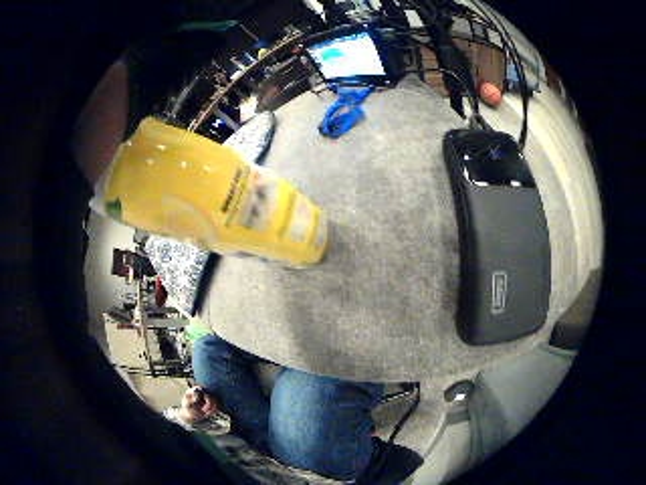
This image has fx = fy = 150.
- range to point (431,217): 3.9 in
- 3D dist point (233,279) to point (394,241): 8.4 in
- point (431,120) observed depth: 4.6 in
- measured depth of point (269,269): 6.3 in
